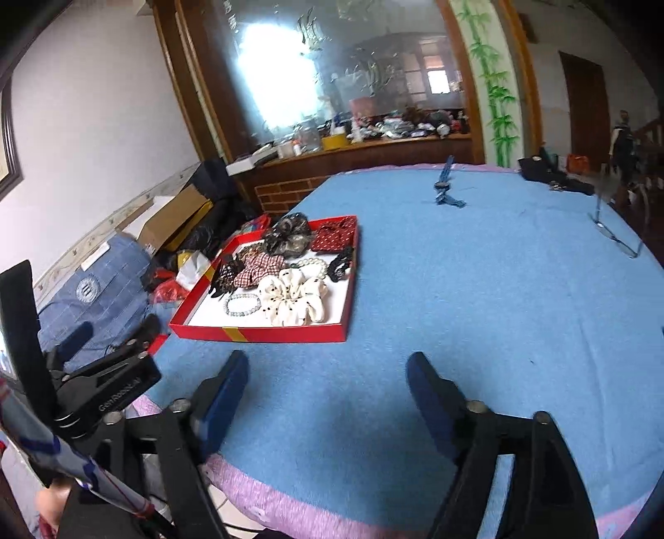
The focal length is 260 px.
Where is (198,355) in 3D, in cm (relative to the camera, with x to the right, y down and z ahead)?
(-17.7, 9.4, 30.8)

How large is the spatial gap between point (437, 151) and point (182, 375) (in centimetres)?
98.4

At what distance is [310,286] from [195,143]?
5.008 ft

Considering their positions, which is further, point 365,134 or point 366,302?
point 365,134

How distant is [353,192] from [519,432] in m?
0.67

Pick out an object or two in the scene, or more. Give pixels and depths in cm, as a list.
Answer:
- table [477, 290]: 27.2 cm

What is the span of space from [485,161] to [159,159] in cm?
180.3

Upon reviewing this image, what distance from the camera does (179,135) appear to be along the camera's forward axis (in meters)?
1.29

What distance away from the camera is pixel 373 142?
0.85 metres

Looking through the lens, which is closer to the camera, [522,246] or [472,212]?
[522,246]

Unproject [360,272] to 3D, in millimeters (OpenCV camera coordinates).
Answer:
(47, -21, 365)

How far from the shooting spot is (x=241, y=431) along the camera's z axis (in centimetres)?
20.9

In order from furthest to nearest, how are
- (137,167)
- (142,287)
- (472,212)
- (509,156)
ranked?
(137,167) → (142,287) → (509,156) → (472,212)

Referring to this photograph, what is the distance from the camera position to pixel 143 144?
1107 mm

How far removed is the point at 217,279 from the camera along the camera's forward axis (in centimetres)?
38.1

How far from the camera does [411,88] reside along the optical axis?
0.76 m

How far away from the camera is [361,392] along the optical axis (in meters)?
0.22

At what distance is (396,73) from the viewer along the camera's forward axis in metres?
0.74
